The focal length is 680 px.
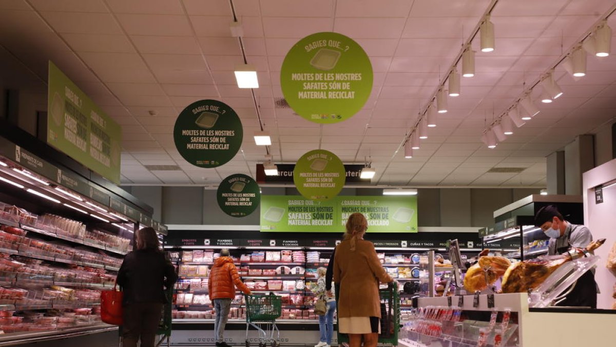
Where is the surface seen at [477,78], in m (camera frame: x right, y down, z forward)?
(2.17, -1.21, 8.64)

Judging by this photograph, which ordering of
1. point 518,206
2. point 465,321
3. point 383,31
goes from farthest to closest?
point 518,206
point 383,31
point 465,321

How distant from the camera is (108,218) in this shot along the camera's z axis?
10.3m

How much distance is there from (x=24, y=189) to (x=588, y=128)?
8518mm

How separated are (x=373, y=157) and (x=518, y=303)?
10.6 metres

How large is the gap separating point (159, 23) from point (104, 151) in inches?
110

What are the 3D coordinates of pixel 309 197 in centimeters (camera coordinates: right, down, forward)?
(3, 37, 1050)

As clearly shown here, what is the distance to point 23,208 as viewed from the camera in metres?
7.96

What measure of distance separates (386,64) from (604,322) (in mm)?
5594

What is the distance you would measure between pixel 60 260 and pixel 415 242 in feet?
30.1

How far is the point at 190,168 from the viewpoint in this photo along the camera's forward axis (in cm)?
1437

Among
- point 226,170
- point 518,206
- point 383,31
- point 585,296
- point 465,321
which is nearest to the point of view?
point 465,321

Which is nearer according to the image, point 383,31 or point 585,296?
point 585,296

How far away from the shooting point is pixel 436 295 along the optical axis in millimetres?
6402

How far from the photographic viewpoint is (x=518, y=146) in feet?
40.3

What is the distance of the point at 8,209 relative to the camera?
702 centimetres

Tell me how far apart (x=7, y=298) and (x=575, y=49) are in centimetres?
642

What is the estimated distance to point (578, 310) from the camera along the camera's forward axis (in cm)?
297

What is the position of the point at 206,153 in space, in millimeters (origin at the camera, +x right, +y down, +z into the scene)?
(-1204, -232, 8031)

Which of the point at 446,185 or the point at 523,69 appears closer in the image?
the point at 523,69

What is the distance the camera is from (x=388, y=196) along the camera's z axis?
1567cm

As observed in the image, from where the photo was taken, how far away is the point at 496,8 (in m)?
6.56

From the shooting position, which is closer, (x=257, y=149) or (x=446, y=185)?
(x=257, y=149)
